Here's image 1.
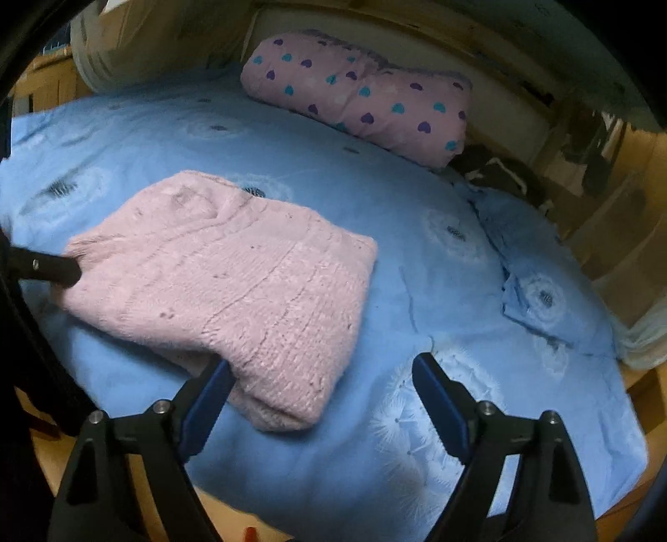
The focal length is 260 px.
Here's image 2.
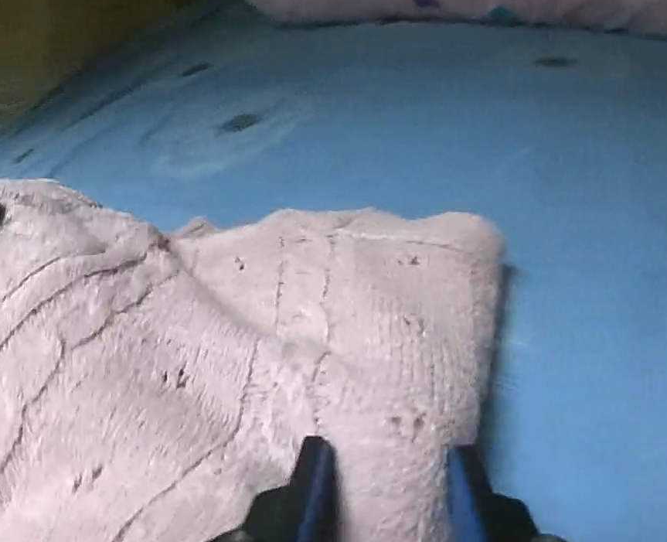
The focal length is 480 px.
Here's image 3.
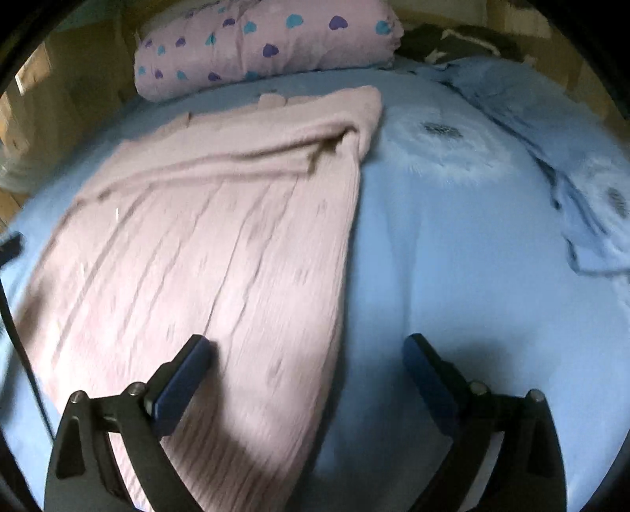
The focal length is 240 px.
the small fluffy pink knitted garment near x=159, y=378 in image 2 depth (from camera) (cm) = 13.8
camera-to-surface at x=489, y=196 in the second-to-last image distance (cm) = 26.9
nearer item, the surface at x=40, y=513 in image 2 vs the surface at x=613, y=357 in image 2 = surface at x=40, y=513 in image 2
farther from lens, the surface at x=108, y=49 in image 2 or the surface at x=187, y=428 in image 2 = surface at x=108, y=49 in image 2
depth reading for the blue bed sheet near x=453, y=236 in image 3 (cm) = 13.2
